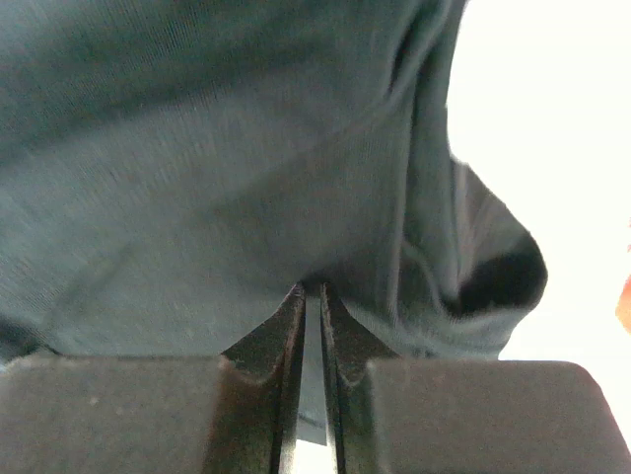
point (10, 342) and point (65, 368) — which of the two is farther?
point (10, 342)

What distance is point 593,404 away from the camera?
3.2 cm

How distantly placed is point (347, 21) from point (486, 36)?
0.04 m

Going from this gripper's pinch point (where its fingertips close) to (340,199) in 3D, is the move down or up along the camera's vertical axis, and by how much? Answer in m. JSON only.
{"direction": "up", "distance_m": 0.032}

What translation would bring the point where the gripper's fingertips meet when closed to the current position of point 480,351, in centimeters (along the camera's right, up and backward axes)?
(7.1, -2.7, -1.4)

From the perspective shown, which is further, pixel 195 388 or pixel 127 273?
pixel 127 273

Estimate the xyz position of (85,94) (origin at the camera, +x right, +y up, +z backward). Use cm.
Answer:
(-6.2, 3.9, -10.3)

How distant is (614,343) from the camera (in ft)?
0.57

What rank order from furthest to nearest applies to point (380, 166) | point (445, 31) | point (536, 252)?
point (536, 252)
point (380, 166)
point (445, 31)

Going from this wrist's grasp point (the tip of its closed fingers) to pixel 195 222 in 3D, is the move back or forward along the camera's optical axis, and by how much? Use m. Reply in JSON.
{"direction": "back", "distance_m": 0.020}

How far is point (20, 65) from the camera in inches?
3.80

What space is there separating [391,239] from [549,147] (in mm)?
56

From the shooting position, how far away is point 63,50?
9.5 cm

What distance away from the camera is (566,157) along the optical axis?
0.393 ft

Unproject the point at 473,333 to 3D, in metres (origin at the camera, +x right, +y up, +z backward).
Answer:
(0.063, -0.036, -0.153)

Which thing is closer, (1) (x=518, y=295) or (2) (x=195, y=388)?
(2) (x=195, y=388)

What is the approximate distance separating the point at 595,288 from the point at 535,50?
10.3 centimetres

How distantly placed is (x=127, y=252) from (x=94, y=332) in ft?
0.14

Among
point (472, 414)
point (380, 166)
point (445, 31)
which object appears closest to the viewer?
point (472, 414)

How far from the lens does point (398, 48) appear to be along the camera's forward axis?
0.332 feet

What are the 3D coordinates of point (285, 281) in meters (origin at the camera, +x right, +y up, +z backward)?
(-0.011, -0.015, -0.143)

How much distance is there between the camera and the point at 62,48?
0.10 metres

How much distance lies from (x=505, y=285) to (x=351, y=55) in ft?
0.33

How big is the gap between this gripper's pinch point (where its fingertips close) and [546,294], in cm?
9.6

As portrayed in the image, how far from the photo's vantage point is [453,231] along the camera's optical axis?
127 millimetres

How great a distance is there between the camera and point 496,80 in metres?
0.11

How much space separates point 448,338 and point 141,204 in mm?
124
